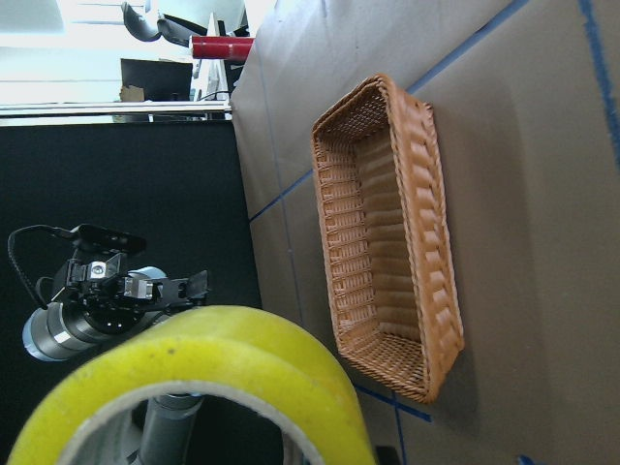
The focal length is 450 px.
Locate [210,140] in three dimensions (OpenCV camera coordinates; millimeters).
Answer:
(-329, -295, 1468)

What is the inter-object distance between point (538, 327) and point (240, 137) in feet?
3.877

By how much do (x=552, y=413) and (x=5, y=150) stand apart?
1.465m

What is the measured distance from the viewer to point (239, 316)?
13.0 cm

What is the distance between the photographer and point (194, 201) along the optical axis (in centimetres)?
143.0

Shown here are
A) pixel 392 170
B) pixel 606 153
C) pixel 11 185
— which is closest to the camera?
pixel 606 153

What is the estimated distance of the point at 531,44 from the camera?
358 mm

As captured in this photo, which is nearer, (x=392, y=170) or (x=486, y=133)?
(x=486, y=133)

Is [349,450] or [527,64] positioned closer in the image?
[349,450]

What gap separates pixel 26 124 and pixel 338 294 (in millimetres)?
1169

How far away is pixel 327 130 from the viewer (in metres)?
0.621

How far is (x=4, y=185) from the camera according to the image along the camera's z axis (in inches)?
50.17

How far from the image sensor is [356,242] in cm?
65.3

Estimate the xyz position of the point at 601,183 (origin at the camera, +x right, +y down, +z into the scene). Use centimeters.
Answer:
(20.6, -3.4, 31.8)

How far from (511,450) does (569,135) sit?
0.304m

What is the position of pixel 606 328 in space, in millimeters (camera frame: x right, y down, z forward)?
(216, 72, 326)

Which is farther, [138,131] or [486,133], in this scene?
[138,131]

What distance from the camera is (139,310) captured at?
0.535 meters

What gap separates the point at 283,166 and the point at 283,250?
0.216 metres

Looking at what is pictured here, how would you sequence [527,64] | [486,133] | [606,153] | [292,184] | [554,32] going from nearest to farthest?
[606,153] → [554,32] → [527,64] → [486,133] → [292,184]

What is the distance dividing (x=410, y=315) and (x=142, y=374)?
49.4 centimetres

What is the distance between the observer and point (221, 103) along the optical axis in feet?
4.772

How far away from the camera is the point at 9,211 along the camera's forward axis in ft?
4.170
